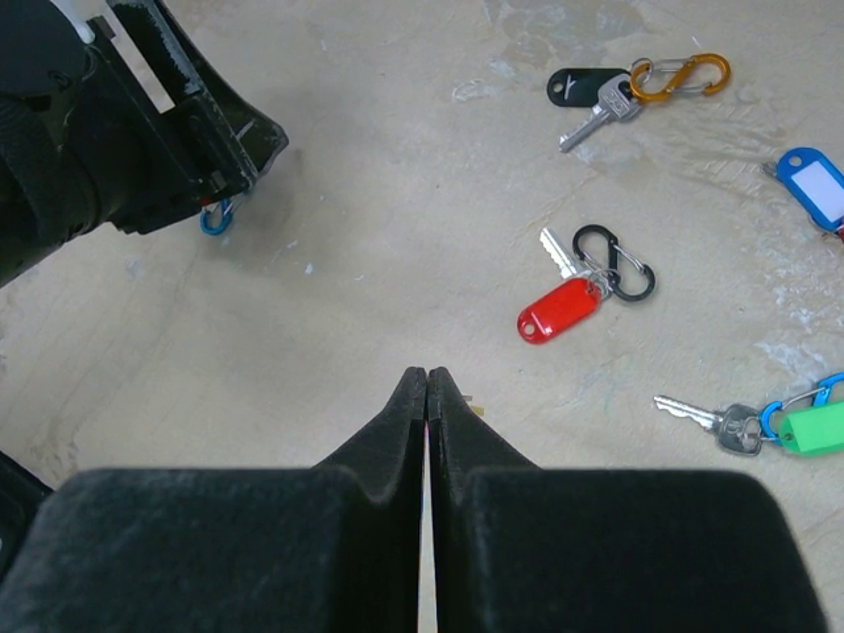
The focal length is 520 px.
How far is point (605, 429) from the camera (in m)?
0.28
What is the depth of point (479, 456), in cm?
8.3
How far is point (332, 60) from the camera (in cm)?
35.2
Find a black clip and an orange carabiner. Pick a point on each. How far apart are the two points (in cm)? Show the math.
Black clip: at (611, 269), depth ≈ 28.0 cm
Orange carabiner: at (681, 69), depth ≈ 28.0 cm
Gap in the image plane ≈ 11.7 cm
Depth gap = 28.0 - 28.0 = 0.0 cm
Distance = sqrt(gap in the image plane^2 + depth gap^2) = sqrt(11.7^2 + 0.0^2) = 11.7 cm
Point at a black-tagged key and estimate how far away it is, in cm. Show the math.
Location: (572, 86)
Opposite edges: (586, 69), (586, 107)
Size in pixels = 107 - 69 = 38 px
Physical size ≈ 2.2 cm
Depth = focal length * physical size / size in pixels = 520 * 2.2 / 38 = 30.1 cm
